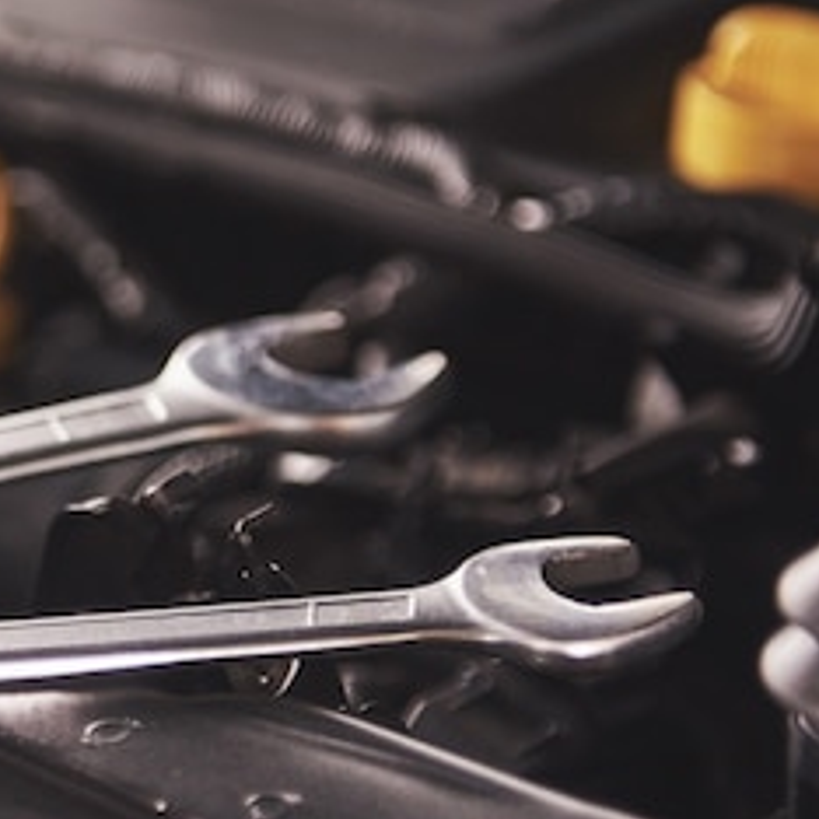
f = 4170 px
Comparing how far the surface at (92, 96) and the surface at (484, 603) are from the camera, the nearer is the surface at (484, 603).
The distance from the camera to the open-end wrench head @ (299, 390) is 61 centimeters.
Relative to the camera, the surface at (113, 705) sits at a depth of 55 centimeters.
